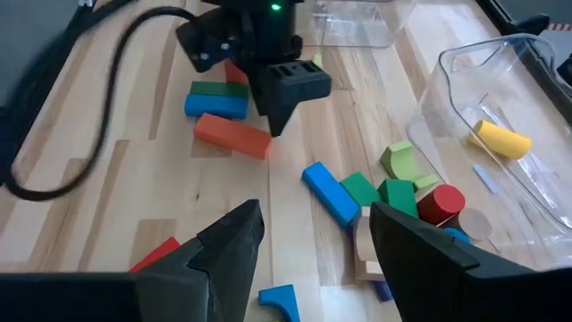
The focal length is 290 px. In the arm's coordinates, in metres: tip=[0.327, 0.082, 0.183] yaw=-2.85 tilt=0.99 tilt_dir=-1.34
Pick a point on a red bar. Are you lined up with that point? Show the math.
Red bar: pixel (231, 135)
Spot straight below the gripper: (289, 296)
Offset right in the image ~ -0.068 m
Offset up in the image ~ 0.176 m
Image right, in the arm's axes = (cos(yaw), sin(yaw)) = (cos(-2.85), sin(-2.85)) = (-0.958, -0.287)
Image up, in the arm's axes = (-sin(yaw), cos(yaw)) = (0.287, -0.958)
Move = offset right * image right + offset up * image up = -0.068 * (-0.958, -0.287) + 0.176 * (0.287, -0.958) = (0.116, -0.149) m
Goal = tip + move = (0.327, 0.082) + (0.116, -0.149) = (0.443, -0.067) m
Length of the move = sqrt(0.116**2 + (-0.149)**2) = 0.189 m
Lined up (within 0.02 m)? 0.189 >= 0.02, so no
